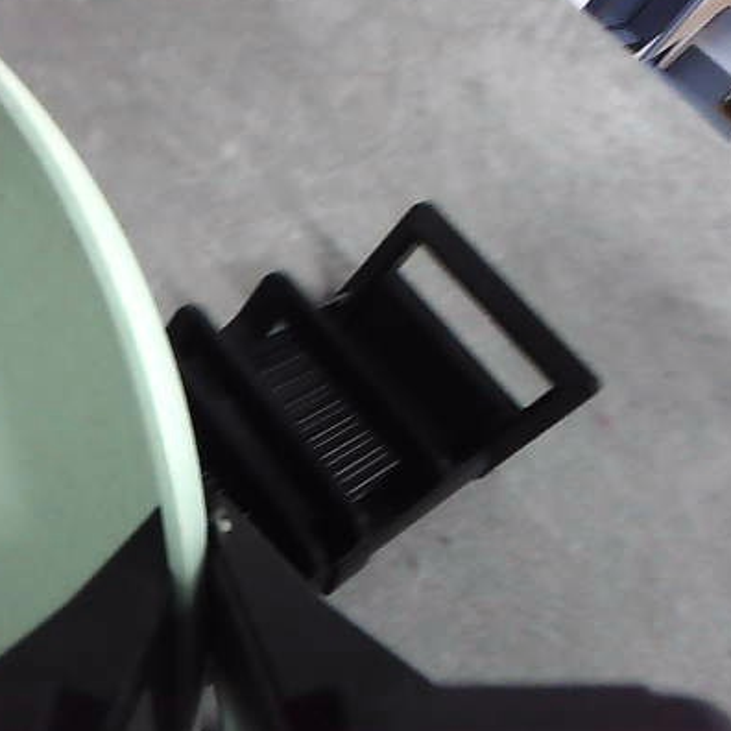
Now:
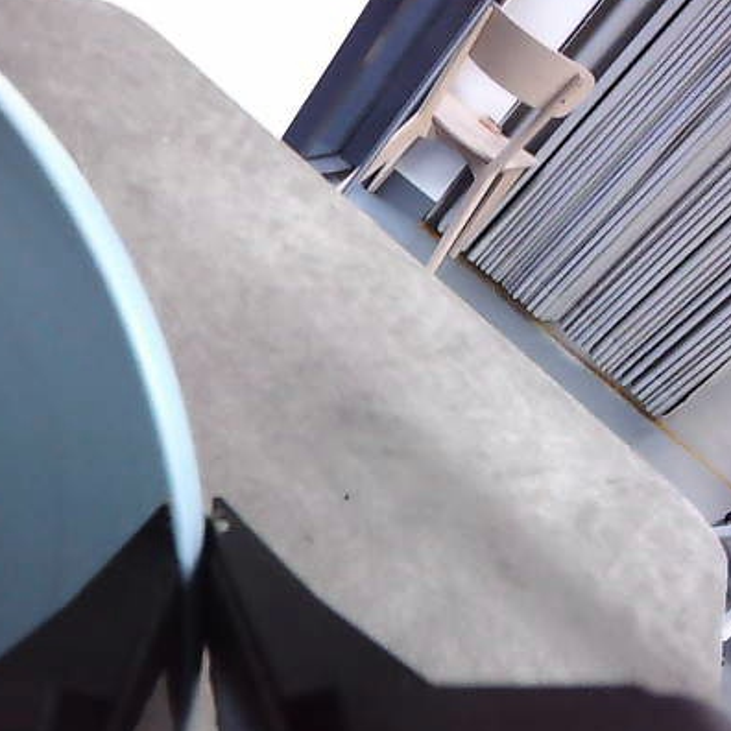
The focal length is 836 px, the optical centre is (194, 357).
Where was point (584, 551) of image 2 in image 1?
out of view
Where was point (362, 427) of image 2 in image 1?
[683, 315]
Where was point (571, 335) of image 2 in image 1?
out of view
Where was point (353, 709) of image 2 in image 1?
on the gripper
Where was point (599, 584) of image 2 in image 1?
out of view
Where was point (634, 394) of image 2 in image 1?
out of view
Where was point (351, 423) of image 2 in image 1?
[673, 311]
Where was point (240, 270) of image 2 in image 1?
[567, 162]
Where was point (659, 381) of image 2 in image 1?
out of view
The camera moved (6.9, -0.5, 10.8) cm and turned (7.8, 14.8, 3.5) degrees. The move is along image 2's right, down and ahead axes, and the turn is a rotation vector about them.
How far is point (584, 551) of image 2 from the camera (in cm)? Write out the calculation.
Same point in image 1: out of view, so can't triangulate
Estimated depth ≈ 57.0 cm
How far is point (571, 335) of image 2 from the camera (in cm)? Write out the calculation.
Same point in image 1: out of view, so can't triangulate
Estimated depth ≈ 299.7 cm
